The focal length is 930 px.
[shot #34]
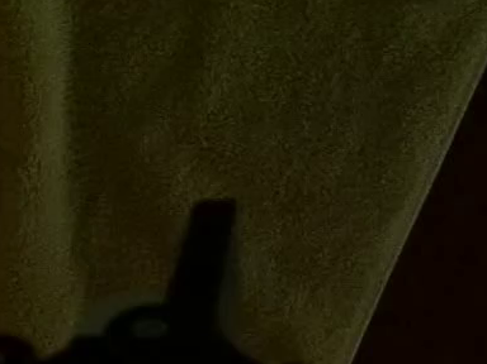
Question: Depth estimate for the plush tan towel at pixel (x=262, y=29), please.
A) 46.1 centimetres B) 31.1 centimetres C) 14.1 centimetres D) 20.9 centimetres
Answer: A)

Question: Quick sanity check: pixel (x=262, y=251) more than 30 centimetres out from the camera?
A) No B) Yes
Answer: B)

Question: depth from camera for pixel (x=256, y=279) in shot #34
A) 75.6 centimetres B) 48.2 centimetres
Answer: B)

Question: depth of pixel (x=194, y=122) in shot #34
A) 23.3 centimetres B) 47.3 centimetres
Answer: B)

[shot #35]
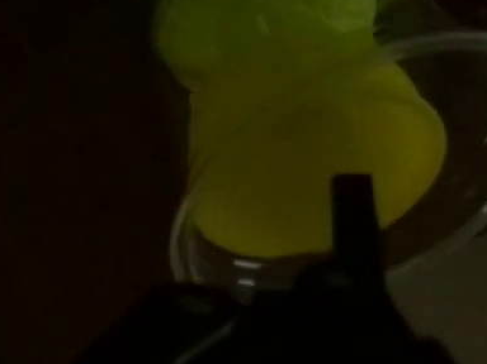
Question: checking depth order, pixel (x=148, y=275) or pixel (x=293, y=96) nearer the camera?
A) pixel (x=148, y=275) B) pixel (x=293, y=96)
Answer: B)

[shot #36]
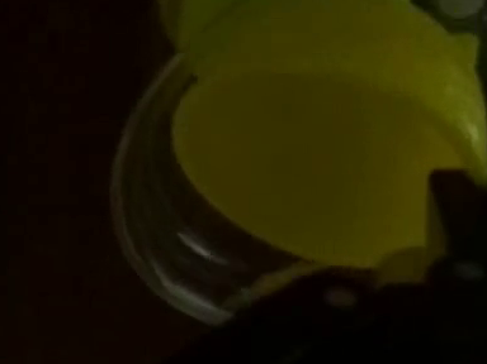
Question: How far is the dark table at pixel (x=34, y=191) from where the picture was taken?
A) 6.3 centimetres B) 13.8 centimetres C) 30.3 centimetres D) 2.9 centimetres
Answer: C)

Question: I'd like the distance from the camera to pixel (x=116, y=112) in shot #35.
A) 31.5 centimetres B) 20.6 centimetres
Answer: A)

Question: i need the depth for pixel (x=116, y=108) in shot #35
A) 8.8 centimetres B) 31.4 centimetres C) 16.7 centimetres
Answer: B)

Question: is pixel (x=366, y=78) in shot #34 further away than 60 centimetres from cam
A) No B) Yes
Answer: A)

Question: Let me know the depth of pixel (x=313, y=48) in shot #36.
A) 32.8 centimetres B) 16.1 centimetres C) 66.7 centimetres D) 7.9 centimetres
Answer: B)

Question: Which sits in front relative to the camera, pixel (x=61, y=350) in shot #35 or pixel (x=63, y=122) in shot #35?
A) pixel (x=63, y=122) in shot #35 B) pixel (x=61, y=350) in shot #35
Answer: A)

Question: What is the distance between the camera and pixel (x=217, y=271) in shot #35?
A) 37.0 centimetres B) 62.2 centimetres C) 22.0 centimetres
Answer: C)

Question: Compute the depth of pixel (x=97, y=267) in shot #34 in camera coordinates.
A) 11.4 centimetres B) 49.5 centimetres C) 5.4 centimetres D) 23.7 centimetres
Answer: B)

